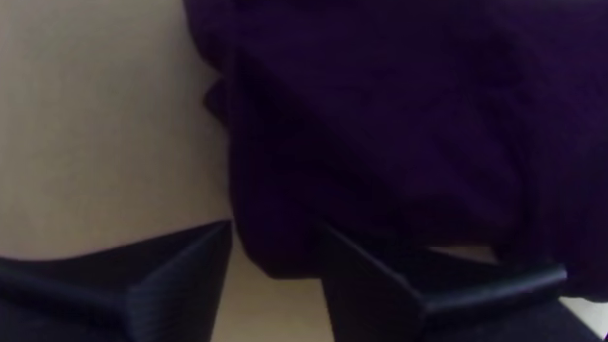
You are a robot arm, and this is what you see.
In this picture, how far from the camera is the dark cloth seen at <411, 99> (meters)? about 0.142 meters
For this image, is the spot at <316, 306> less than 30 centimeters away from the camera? yes
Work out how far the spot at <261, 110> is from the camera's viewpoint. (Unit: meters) about 0.127 meters
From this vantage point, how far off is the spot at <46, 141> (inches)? about 5.1 inches
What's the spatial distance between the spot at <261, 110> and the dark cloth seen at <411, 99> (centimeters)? about 6.8 centimeters
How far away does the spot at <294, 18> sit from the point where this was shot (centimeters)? about 13.3 centimeters
